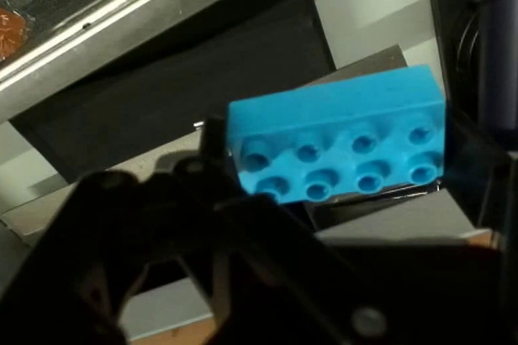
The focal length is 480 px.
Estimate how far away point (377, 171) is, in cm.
15.5
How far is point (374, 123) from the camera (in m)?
0.149
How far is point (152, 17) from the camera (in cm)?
24.5
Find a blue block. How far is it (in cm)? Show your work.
Pixel: (338, 138)
Edges: (328, 84), (348, 192)
Apparent size = √((348 − 328)² + (192 − 84)²) = 110 px
Actual size ≈ 3.7 cm
Distance from the camera = focal length × actual size / apparent size = 480 × 3.7 / 110 = 16.1 cm
